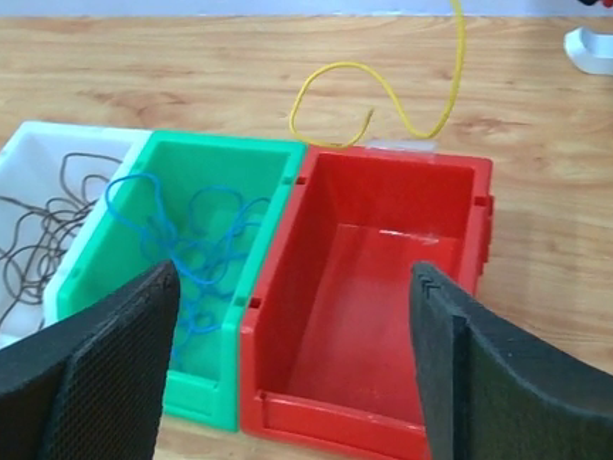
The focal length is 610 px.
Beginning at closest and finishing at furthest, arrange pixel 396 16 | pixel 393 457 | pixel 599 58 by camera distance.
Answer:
pixel 393 457 → pixel 599 58 → pixel 396 16

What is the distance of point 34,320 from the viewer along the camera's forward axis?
1.510 ft

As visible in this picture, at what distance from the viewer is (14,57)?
0.69 m

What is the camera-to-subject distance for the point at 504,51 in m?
0.54

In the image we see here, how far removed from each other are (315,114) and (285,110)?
0.03 meters

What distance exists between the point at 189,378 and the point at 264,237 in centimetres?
9.2

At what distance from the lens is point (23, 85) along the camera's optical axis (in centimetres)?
65.4

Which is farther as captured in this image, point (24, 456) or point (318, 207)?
point (318, 207)

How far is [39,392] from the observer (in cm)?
7.6

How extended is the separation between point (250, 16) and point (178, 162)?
27.5 centimetres

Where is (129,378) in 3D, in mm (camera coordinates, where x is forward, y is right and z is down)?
(110, -31, 26)

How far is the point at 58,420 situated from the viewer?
0.08m

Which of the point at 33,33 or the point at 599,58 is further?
the point at 33,33

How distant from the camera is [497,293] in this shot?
1.321ft

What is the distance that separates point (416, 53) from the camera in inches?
22.04

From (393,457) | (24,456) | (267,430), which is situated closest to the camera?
(24,456)

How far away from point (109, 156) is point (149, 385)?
369 millimetres

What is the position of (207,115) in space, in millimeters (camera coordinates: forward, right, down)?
(565, -91, -107)

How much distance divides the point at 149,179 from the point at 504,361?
375mm

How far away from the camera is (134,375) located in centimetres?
11.3

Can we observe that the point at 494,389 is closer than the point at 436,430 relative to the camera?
Yes

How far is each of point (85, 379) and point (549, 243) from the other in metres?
0.38

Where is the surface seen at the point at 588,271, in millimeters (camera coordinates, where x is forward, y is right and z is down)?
(398, 186, 27)
